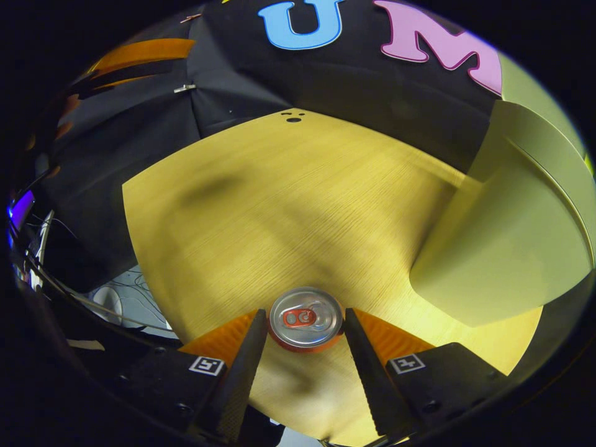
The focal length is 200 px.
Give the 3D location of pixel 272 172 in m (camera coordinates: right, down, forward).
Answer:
(-0.054, -0.120, 0.410)

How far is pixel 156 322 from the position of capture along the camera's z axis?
2.334 ft

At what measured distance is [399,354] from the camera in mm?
75

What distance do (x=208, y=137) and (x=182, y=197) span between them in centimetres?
34.4

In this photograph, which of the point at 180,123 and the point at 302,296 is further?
the point at 180,123

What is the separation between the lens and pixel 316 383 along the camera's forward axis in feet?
0.489

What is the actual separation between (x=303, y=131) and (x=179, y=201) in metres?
0.423

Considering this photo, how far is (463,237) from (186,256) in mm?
343

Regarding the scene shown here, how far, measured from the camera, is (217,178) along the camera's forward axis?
0.400 m

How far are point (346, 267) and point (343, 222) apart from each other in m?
0.088

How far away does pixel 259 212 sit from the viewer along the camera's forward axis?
329 millimetres

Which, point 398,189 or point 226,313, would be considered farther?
point 398,189

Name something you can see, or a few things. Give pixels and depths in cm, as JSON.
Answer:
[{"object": "tabletop", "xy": [279, 205], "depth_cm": 33.9}]

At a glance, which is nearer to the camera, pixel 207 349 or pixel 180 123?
pixel 207 349

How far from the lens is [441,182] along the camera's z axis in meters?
0.397

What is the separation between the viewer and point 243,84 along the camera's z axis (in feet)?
2.188

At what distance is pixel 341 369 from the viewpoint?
0.526ft

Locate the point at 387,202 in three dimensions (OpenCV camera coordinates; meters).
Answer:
(0.162, -0.045, 0.343)
